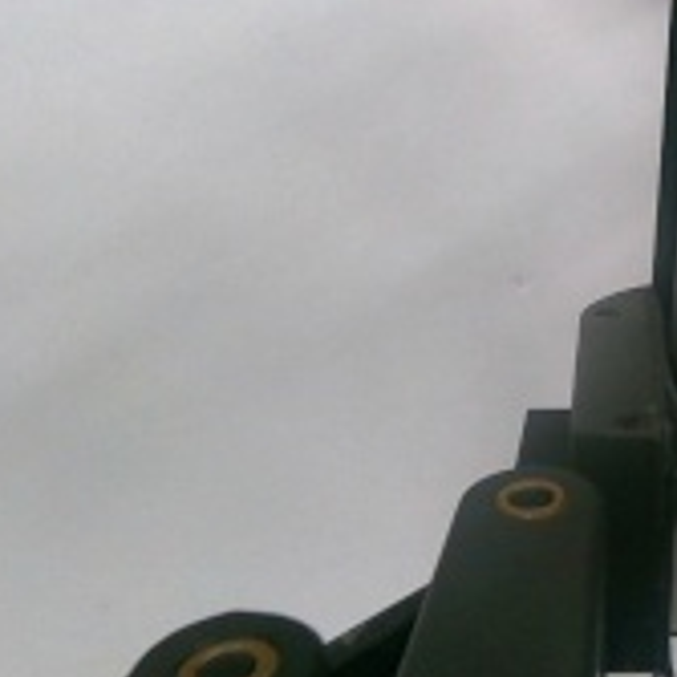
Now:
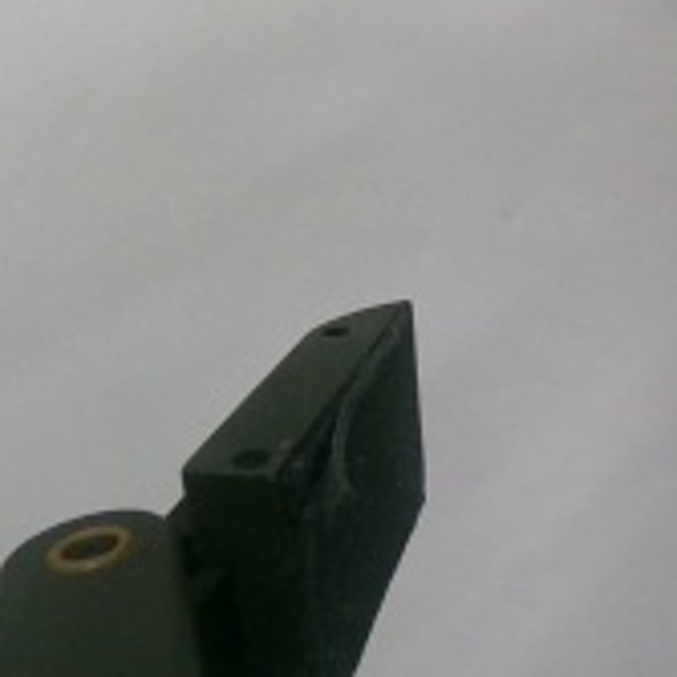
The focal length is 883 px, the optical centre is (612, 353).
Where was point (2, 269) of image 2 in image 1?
[87, 284]
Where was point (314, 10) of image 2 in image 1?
[370, 51]
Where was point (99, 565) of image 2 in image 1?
on the gripper
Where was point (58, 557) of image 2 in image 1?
on the gripper
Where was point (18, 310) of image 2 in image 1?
[100, 324]
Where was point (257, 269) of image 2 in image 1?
[302, 308]
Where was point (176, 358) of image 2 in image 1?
[230, 384]
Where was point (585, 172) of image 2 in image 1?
[589, 245]
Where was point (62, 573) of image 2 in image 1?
on the gripper
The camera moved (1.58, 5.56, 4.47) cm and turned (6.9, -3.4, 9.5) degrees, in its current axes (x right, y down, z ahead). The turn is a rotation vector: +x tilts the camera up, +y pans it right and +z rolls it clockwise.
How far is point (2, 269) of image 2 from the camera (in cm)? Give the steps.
Same point in image 1: (87, 284)
Lens distortion: too large to triangulate
Depth ≈ 21.6 cm
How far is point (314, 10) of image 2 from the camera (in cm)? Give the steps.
Same point in image 1: (370, 51)
Lens distortion: small
Corrected for the turn = (370, 51) rotated by (-6.9, 3.4, -9.5) degrees = (396, 206)
Disparity in y = 206 − 10 = 196 px
Pixels from centre = 206 − 353 = -147 px
Depth = (focal length × move down − pixels from centre × move ahead) / disparity = (883 × 5.56 − (-147) × 4.47) / 196 = (4909.48 − (-657.09)) / 196 = 5566.57 / 196 = 28.4 cm
